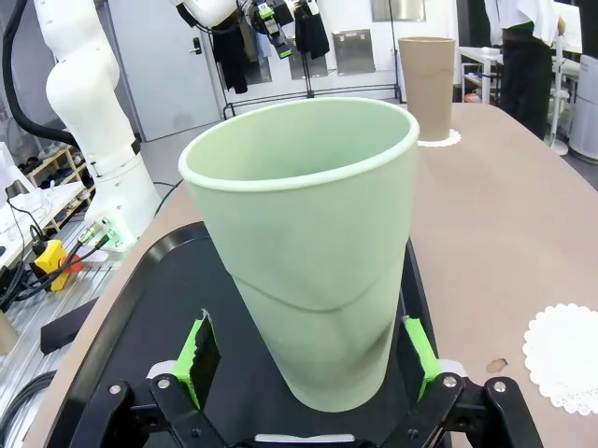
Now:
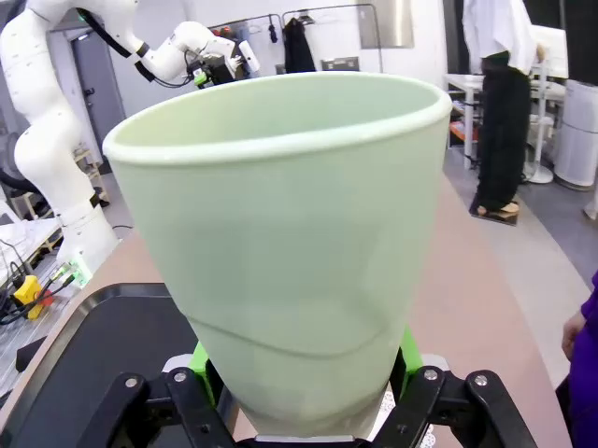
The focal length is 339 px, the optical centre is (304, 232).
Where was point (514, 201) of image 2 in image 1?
hidden
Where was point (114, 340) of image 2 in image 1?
[211, 288]
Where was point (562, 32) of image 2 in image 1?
[577, 8]
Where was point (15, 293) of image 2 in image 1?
[36, 261]
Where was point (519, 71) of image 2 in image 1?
[543, 42]
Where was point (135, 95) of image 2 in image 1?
[140, 71]
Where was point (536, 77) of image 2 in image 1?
[554, 51]
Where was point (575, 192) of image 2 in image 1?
[590, 165]
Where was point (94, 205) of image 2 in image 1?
[136, 152]
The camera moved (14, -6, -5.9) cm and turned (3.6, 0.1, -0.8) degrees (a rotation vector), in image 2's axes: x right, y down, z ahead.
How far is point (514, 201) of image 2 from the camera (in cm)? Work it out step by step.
Same point in image 1: hidden, so can't triangulate
Estimated depth ≈ 205.2 cm
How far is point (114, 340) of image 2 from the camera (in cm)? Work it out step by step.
Same point in image 1: (211, 288)
Lens distortion: too large to triangulate
Estimated depth ≈ 34.2 cm
